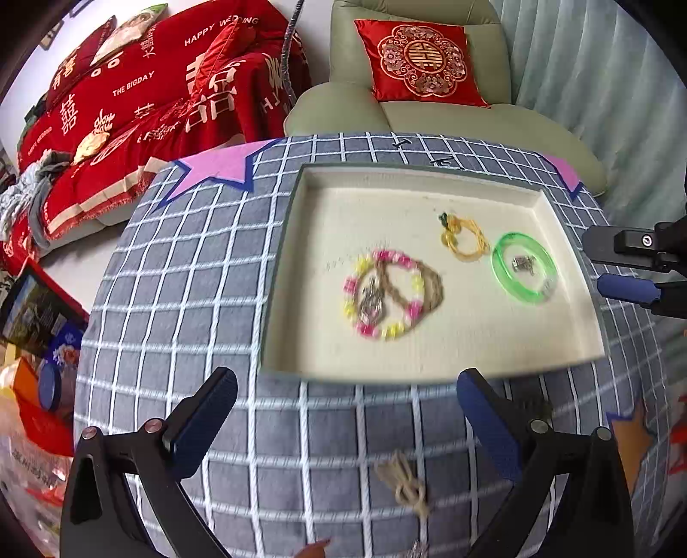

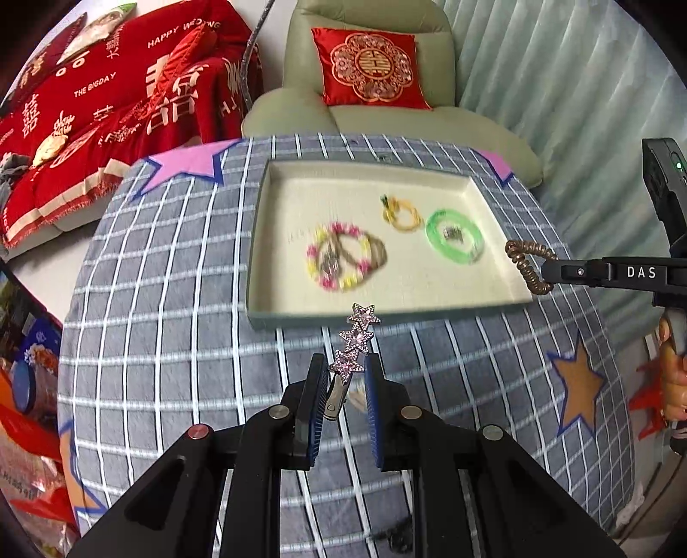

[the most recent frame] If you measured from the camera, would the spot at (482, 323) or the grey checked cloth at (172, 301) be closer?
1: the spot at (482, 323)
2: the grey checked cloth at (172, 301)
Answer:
2: the grey checked cloth at (172, 301)
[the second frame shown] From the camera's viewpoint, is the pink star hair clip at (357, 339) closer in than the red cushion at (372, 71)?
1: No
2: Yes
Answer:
2: Yes
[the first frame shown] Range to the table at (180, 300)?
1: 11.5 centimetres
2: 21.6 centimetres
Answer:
2: 21.6 centimetres
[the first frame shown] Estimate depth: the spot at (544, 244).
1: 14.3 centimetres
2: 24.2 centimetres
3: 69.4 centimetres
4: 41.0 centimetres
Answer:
2: 24.2 centimetres
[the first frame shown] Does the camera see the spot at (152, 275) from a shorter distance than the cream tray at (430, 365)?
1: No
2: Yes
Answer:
1: No
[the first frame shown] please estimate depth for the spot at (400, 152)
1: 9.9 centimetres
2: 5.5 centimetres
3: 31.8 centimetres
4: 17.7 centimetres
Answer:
3: 31.8 centimetres
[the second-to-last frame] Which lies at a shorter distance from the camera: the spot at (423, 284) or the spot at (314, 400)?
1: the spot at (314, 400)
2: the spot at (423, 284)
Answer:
1: the spot at (314, 400)
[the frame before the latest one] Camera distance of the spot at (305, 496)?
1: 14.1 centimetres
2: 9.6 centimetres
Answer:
1: 14.1 centimetres
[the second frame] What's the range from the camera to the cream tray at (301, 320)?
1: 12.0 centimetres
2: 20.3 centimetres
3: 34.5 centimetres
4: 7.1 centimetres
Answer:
2: 20.3 centimetres
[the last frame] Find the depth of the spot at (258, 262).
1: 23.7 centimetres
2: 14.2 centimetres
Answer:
1: 23.7 centimetres
